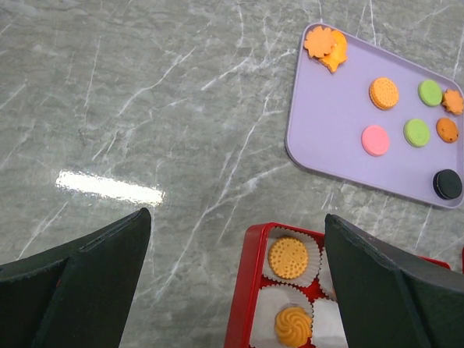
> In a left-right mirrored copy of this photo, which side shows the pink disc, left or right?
Left.
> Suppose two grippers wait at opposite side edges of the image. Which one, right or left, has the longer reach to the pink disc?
Left.
